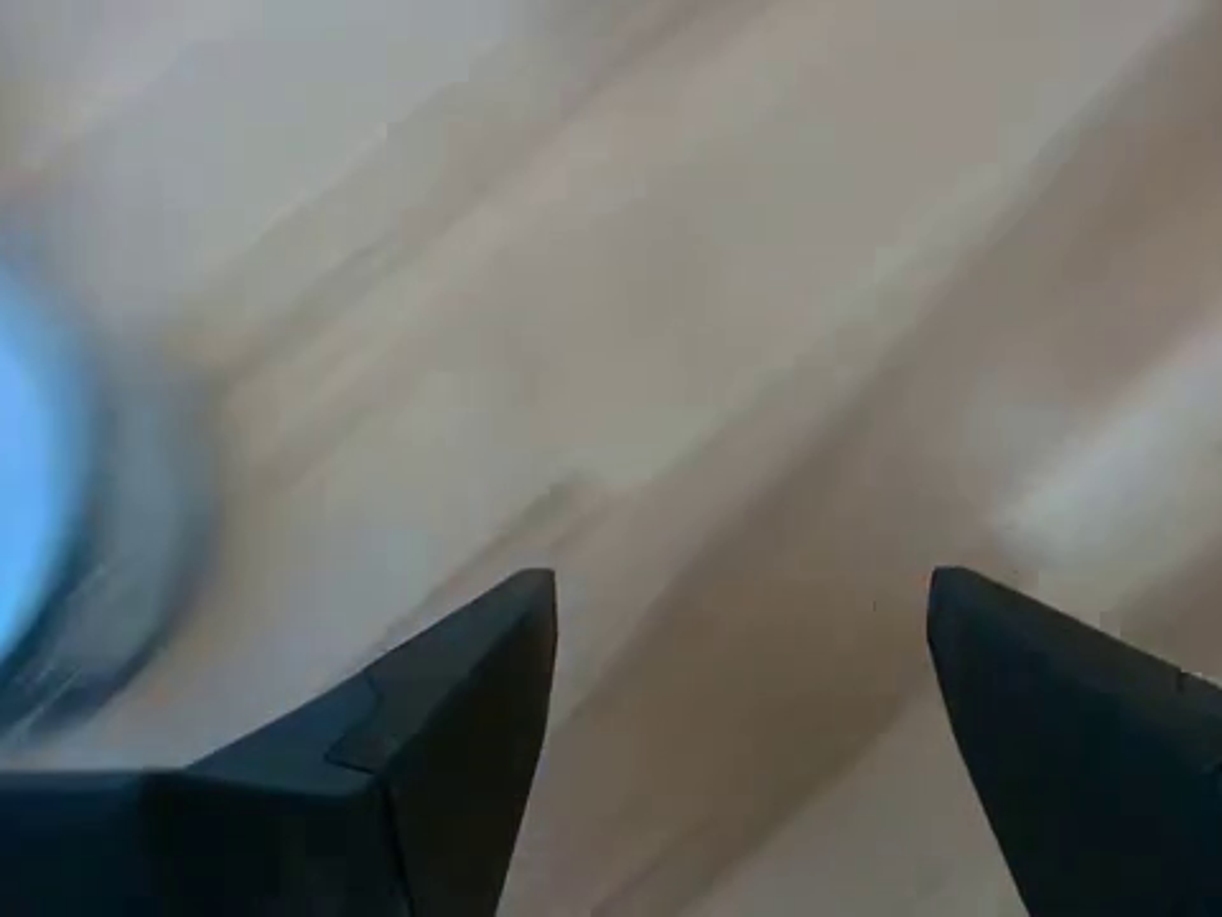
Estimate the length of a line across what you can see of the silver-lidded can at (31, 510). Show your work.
True size ≈ 8.3 cm
Edges: (31, 291), (31, 732)
Size in pixels = 732 − 291 = 441 px
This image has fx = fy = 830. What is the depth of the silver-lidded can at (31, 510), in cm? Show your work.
Distance = focal length × true size ÷ size in pixels = 830 × 8.3 ÷ 441 = 15.6 cm
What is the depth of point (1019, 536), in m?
0.14
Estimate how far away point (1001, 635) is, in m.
0.09
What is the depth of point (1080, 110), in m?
0.15
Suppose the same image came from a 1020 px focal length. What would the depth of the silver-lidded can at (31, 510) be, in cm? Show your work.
Distance = focal length × true size ÷ size in pixels = 1020 × 8.3 ÷ 441 = 19.2 cm
